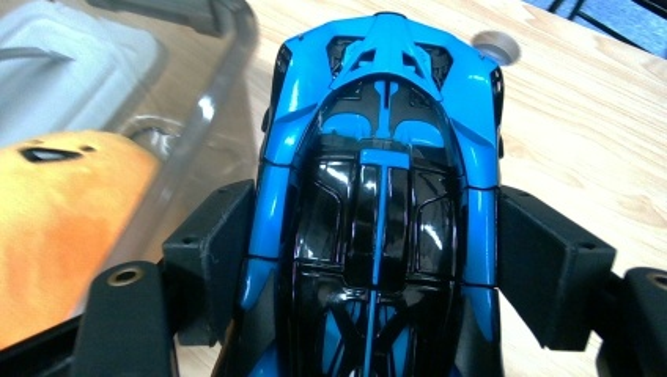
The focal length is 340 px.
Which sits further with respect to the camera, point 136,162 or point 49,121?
point 49,121

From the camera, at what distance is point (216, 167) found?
28.2cm

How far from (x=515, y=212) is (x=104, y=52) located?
393 mm

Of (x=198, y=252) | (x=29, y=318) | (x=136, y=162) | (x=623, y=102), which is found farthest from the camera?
(x=623, y=102)

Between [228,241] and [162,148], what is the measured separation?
0.251 meters

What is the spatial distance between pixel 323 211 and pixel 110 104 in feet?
1.015

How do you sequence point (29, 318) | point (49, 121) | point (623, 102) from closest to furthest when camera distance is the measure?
point (29, 318) < point (49, 121) < point (623, 102)

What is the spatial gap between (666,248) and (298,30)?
1.215 feet

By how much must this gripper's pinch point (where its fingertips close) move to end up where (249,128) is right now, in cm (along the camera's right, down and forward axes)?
(-8.2, -5.9, 18.8)

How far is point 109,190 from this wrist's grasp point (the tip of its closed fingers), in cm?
13.6

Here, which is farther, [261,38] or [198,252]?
[261,38]

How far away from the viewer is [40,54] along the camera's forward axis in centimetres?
33.0

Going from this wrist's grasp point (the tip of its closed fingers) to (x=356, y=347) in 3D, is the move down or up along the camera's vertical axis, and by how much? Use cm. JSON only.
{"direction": "down", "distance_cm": 2.9}

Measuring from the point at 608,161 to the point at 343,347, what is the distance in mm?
326

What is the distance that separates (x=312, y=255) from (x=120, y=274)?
0.129 ft

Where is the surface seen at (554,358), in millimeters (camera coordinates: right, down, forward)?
(149, 115, 227)

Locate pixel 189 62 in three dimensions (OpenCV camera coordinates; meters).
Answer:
(-0.139, -0.122, 0.330)

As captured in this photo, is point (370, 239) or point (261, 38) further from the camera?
point (261, 38)

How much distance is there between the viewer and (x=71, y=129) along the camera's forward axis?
295mm

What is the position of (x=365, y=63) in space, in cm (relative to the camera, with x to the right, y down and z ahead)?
(0.9, -3.3, 9.2)

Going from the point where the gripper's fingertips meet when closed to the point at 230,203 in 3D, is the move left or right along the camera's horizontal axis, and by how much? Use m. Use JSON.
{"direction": "left", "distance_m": 0.033}

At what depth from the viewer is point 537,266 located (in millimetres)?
74

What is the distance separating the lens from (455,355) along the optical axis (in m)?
0.072

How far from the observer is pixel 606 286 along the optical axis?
2.61 inches

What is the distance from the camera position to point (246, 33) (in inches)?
7.00

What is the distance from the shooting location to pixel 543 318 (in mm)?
72

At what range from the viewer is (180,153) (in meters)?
0.142
